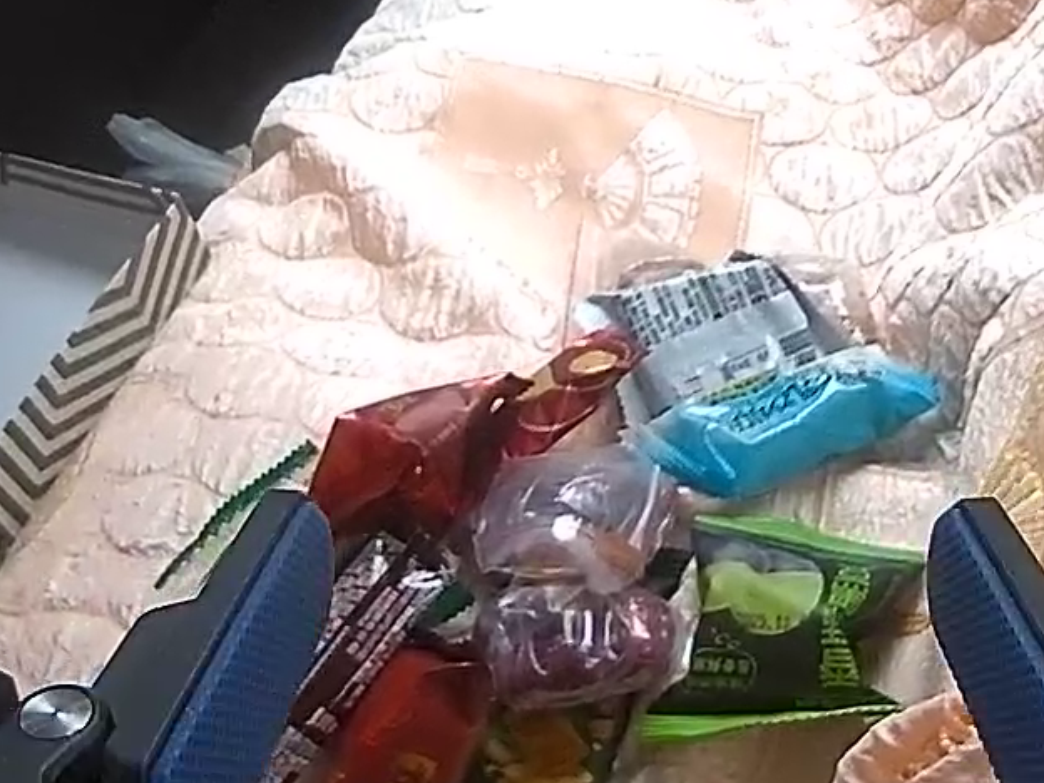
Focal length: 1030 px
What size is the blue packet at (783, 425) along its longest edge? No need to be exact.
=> approx. 3 inches
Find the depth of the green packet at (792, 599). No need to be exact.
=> approx. 9 inches
